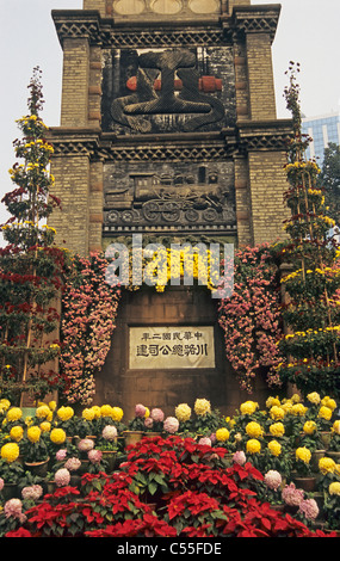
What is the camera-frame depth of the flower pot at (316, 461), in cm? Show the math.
Edge pixels: (319, 449), (315, 472)
Physical size across the line of sight ≈ 26.9 cm
Apparent size = √((319 - 315)² + (472 - 449)²) = 23 px
Focal length ≈ 500 px
Distance = focal length × physical size / apparent size = 500 × 26.9 / 23 = 584.8 cm
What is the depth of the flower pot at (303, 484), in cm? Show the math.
Edge pixels: (293, 481), (316, 481)
Physical size across the line of sight ≈ 24.8 cm
Apparent size = 316 - 293 = 23 px
Distance = focal length × physical size / apparent size = 500 × 24.8 / 23 = 539.1 cm
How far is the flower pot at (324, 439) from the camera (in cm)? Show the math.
Edge pixels: (325, 431), (325, 450)
Physical size across the line of sight ≈ 24.5 cm
Apparent size = 450 - 431 = 19 px
Distance = focal length × physical size / apparent size = 500 × 24.5 / 19 = 644.7 cm
